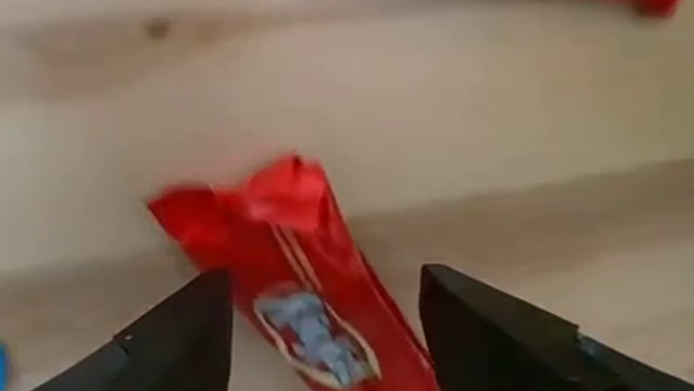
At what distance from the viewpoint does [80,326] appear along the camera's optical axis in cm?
12.3

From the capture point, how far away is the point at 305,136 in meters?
0.122

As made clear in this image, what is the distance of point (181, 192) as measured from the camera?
113mm

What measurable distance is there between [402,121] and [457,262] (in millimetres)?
41

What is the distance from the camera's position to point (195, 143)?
116 mm

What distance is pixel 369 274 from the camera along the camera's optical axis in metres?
0.125

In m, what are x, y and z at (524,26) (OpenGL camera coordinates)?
(0.038, 0.037, -0.127)

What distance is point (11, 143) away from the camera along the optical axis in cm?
10.5

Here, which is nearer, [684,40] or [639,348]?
[684,40]

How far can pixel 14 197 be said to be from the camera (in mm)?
109

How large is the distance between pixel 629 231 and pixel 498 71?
0.062 m

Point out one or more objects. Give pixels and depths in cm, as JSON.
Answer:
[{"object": "red candy bar", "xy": [312, 329], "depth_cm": 12.5}]

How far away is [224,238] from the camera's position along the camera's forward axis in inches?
4.52

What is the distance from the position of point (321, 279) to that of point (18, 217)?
66 millimetres

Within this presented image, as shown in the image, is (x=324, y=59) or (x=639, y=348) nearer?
(x=324, y=59)

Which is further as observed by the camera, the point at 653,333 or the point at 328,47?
the point at 653,333

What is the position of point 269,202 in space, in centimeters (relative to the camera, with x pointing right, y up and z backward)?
(-1.6, -0.1, -11.3)

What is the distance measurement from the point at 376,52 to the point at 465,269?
6.1cm
